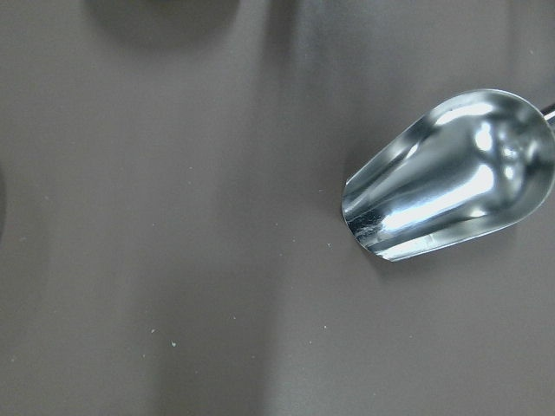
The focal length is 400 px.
distance camera pixel (x=401, y=88)
Measure in cm. Just the number. 32.2
Say whether pixel (x=404, y=100) is located less than 60 cm from the camera that shot this. Yes
Locate a metal scoop and estimate the distance from the camera (cm). (x=450, y=173), 29.2 cm
